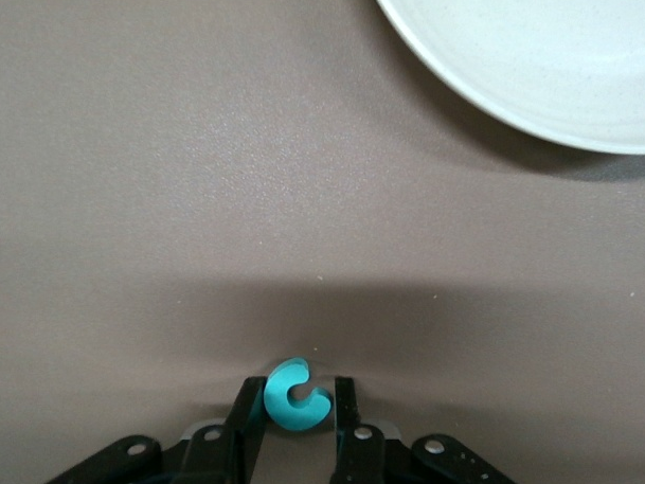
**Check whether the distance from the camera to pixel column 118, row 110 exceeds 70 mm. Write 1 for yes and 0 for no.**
1

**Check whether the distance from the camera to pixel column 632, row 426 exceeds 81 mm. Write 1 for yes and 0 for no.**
1

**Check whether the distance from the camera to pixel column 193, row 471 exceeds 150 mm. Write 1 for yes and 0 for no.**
0

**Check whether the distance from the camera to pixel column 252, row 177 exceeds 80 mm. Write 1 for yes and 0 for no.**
1

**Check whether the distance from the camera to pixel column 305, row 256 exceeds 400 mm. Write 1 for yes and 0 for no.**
0

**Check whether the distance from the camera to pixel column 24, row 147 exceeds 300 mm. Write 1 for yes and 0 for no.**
0

